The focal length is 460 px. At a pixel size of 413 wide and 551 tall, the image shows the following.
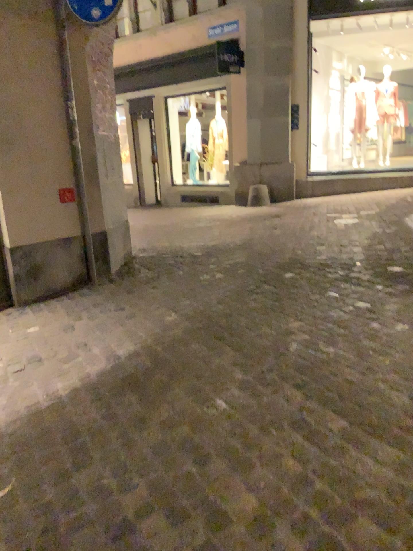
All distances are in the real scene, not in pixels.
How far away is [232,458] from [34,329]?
2174 millimetres

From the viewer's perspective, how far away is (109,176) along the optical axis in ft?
14.8

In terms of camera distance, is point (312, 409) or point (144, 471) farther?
point (312, 409)

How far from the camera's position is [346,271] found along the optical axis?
3.70m

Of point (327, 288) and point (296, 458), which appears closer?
point (296, 458)

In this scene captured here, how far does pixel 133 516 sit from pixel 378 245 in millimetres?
3270

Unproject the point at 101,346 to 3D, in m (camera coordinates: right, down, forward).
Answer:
(-0.70, 0.51, 3.05)

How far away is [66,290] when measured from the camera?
4184 mm

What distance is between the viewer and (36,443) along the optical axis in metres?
2.14

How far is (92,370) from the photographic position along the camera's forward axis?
2748 mm

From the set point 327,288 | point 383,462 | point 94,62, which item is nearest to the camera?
point 383,462

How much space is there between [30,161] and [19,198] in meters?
0.32

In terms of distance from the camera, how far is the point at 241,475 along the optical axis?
176 cm

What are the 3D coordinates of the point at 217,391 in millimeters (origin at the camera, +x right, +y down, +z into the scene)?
(59, 619, 2316)

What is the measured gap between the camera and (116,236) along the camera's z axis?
4664mm

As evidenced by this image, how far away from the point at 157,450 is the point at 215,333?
1.09 metres

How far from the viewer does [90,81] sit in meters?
4.08

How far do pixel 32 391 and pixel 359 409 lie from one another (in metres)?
1.77

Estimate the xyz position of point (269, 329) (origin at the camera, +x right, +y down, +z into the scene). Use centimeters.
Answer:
(40, 38, 291)

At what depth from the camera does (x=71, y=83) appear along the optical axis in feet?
12.9

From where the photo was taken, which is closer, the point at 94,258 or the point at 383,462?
the point at 383,462

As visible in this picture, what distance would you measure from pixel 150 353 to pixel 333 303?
1300mm

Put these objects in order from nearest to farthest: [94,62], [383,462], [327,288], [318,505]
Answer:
1. [318,505]
2. [383,462]
3. [327,288]
4. [94,62]
